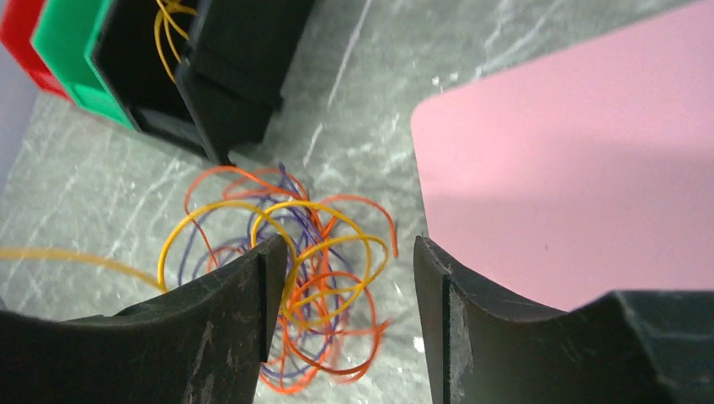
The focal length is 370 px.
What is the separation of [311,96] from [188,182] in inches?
5.30

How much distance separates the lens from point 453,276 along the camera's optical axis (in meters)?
0.096

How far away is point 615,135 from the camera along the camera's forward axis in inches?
6.32

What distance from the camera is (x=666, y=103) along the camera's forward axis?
0.154m

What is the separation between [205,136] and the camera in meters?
0.224

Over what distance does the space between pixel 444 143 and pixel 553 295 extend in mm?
91

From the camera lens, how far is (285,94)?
0.269 m

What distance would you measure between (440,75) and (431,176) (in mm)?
60

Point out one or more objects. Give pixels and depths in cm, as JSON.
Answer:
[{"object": "pink mat", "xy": [572, 168], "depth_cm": 16.7}]

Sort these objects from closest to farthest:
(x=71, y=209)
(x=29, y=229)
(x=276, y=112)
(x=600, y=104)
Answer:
(x=600, y=104)
(x=276, y=112)
(x=71, y=209)
(x=29, y=229)

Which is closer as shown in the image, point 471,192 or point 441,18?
point 471,192

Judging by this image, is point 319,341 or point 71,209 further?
point 71,209

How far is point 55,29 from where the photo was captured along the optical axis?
322 mm

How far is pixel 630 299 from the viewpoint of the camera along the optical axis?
0.112ft

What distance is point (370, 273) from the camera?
0.209m

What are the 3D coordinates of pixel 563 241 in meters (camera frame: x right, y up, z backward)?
(0.090, -0.019, -0.163)

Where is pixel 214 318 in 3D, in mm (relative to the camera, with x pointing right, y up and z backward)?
(-32, -26, -79)

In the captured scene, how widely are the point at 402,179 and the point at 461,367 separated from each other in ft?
0.462
